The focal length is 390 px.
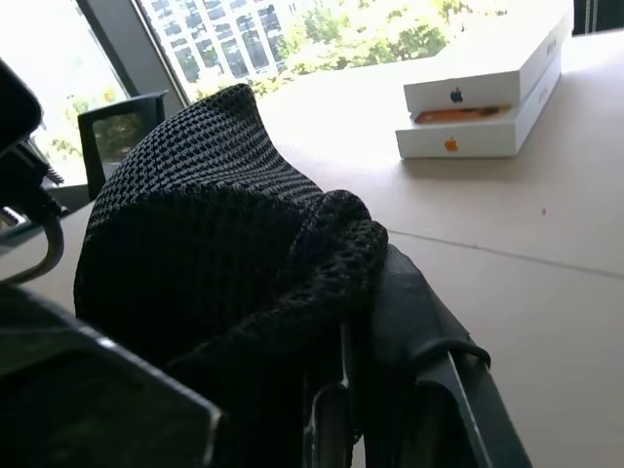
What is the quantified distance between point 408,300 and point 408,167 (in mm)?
306

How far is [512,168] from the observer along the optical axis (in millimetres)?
296

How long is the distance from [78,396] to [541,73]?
0.387 meters

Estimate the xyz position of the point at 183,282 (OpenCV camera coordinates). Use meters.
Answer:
(-0.026, 0.010, 0.082)

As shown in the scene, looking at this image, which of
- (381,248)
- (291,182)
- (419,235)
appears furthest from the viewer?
(419,235)

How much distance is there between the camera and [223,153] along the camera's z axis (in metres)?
0.103

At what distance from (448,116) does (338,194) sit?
27.8 cm

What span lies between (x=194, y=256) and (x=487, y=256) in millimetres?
194

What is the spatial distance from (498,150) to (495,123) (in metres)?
0.021

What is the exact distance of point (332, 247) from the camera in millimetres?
69

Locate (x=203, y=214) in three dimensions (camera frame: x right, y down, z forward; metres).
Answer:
(-0.022, -0.004, 0.082)

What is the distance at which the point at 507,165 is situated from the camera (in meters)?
0.300

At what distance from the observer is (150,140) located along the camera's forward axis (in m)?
0.107

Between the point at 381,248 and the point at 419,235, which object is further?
the point at 419,235

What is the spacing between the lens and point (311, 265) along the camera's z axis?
0.068m

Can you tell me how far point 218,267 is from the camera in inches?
3.14

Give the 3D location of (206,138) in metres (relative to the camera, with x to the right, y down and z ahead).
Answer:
(-0.028, -0.026, 0.106)

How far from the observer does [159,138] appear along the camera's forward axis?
10.6cm

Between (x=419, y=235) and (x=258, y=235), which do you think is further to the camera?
(x=419, y=235)

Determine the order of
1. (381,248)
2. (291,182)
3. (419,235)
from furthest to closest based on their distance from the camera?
(419,235) → (291,182) → (381,248)

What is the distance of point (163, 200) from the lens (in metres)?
0.084

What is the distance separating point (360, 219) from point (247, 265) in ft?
0.080

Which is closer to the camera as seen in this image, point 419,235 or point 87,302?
point 87,302
